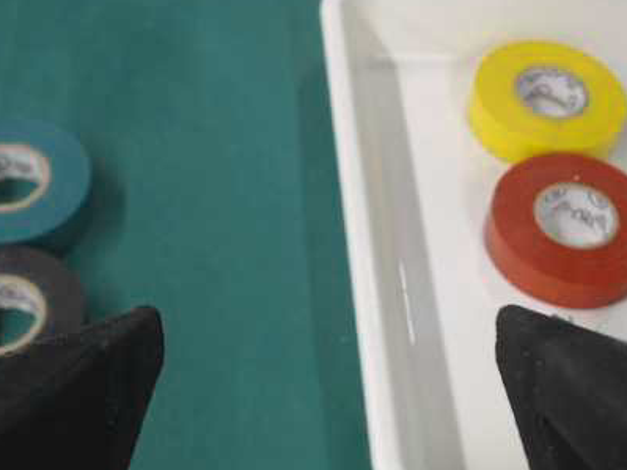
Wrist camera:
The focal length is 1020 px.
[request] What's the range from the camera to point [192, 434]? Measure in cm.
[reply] About 37.6 centimetres
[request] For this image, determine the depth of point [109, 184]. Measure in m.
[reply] About 0.449 metres
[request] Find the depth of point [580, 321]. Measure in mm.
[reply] About 417 millimetres
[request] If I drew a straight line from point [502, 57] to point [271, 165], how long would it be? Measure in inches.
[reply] About 4.9 inches
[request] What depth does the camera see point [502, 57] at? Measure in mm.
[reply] About 489 millimetres
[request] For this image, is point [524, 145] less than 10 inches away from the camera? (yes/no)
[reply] No
